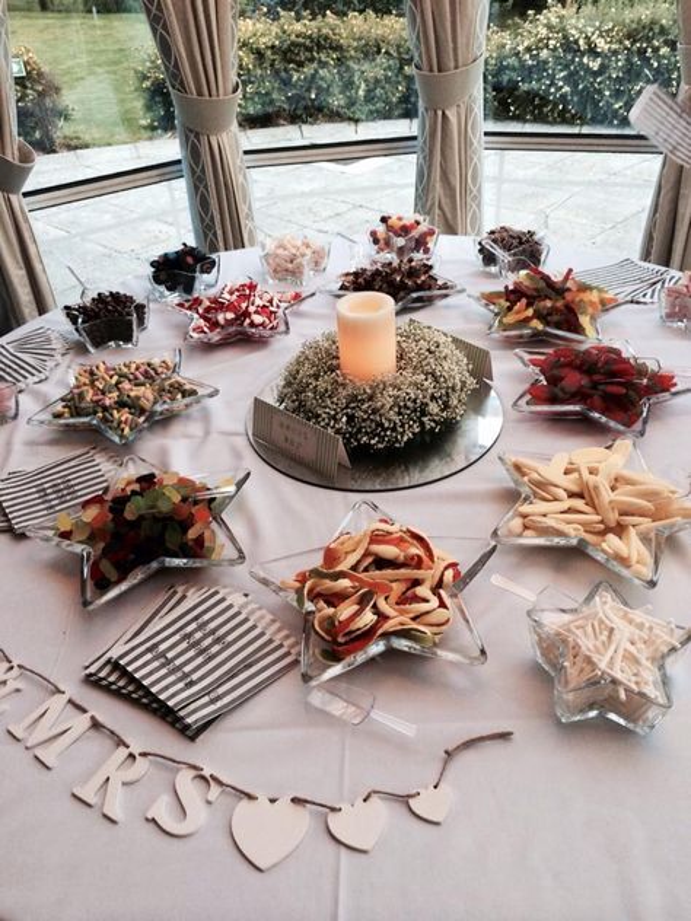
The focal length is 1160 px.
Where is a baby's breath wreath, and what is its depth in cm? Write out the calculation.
Position in the image: (381, 398)
Endpoints: (277, 398), (475, 385)
Size in pixels = sqrt((475 - 277)^2 + (398 - 385)^2) = 198 px
Actual size: about 24.4 cm
Distance from the camera = focal length * actual size / size in pixels = 1160 * 24.4 / 198 = 142.9 cm
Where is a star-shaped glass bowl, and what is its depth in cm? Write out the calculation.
Position in the image: (443, 649)
Endpoints: (251, 573), (467, 611)
Size in pixels = sqrt((467 - 251)^2 + (611 - 573)^2) = 219 px
Actual size: about 21.2 cm
Distance from the camera = focal length * actual size / size in pixels = 1160 * 21.2 / 219 = 112.3 cm
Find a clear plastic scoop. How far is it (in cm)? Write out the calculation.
Position in the image: (354, 706)
Endpoints: (311, 690), (416, 730)
Size in pixels = sqrt((416 - 311)^2 + (730 - 690)^2) = 112 px
Actual size: about 10.6 cm
Distance from the camera = focal length * actual size / size in pixels = 1160 * 10.6 / 112 = 109.8 cm
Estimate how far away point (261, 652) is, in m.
1.146
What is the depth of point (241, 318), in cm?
169.5
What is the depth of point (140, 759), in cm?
106.4
